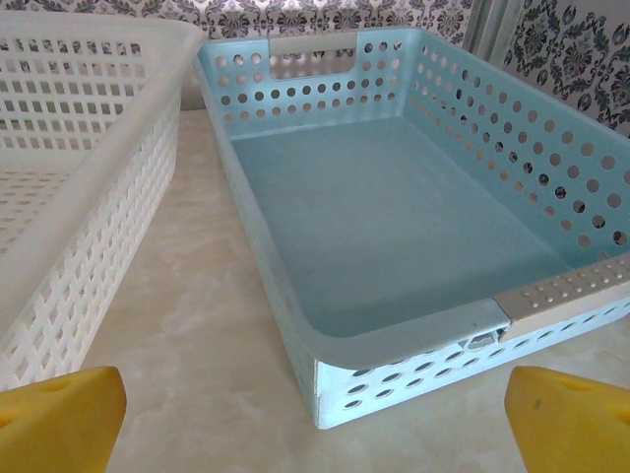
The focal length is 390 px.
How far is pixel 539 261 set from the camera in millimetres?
249

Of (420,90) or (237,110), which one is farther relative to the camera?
(420,90)

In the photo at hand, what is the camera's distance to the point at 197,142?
353 mm

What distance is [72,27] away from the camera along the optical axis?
0.850 ft

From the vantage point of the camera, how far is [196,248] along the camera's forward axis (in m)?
0.25

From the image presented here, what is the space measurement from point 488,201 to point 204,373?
0.23m

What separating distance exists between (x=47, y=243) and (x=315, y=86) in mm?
285

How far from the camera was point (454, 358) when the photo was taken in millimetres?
160

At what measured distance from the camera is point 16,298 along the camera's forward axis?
99 mm

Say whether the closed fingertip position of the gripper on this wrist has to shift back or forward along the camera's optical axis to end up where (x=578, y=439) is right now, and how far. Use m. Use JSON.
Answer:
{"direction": "back", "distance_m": 0.022}

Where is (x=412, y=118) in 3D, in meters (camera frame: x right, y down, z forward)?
(0.095, -0.118, 0.376)

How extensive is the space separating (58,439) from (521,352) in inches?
7.65

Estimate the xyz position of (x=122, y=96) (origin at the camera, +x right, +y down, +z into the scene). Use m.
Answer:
(-0.144, -0.108, 0.287)

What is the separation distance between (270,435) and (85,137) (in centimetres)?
26.2

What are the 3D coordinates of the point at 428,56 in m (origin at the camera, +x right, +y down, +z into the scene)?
(0.101, -0.163, 0.342)

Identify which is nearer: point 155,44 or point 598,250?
point 598,250

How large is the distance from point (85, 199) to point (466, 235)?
0.751 ft

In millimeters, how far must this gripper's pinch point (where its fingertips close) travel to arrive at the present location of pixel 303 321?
26

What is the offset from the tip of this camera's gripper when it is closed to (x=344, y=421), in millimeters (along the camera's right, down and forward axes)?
(12, 46, 80)

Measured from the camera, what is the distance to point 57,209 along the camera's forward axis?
12.1cm

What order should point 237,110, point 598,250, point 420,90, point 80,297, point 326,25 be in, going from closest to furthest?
point 80,297 → point 598,250 → point 237,110 → point 420,90 → point 326,25

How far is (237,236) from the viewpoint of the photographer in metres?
0.26

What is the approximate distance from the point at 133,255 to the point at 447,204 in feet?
0.73

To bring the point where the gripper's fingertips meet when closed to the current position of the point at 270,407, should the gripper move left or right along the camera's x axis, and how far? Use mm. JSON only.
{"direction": "left", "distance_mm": 22}

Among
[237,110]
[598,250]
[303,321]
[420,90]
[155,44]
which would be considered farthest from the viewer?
[420,90]

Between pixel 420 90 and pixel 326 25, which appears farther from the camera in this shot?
pixel 326 25

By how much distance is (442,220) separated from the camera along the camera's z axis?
0.28 meters
